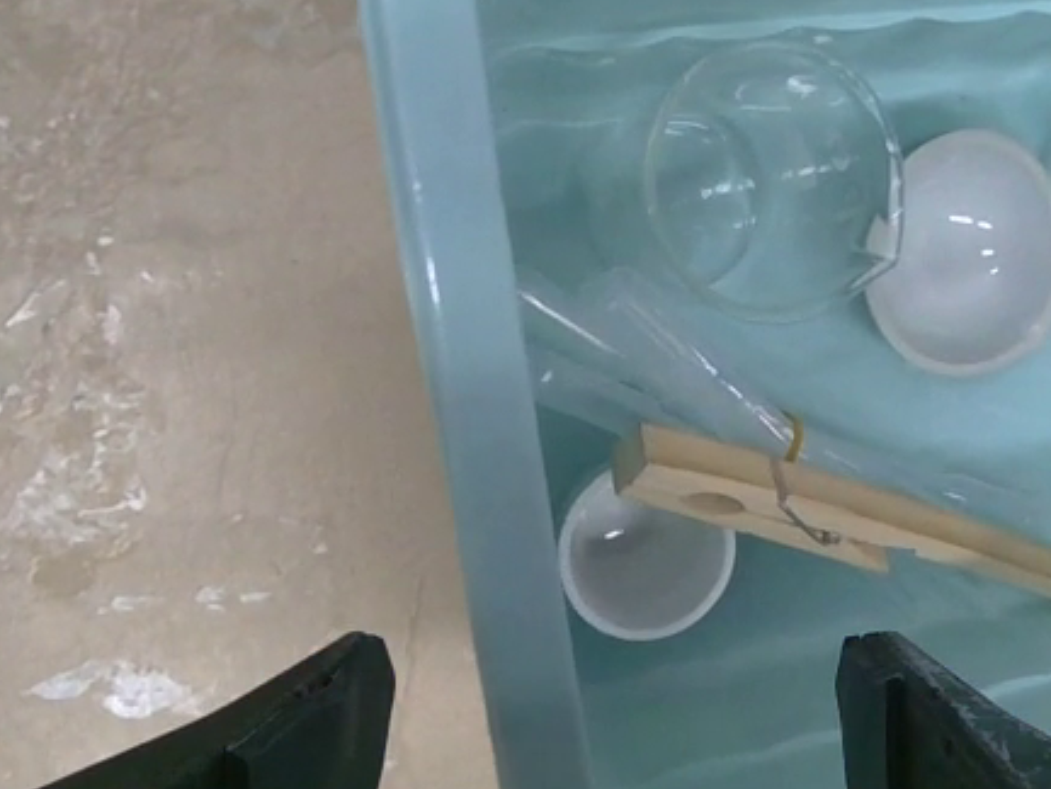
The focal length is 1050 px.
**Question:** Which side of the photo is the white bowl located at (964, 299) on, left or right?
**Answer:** right

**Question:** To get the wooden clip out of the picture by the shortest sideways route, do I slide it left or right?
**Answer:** right

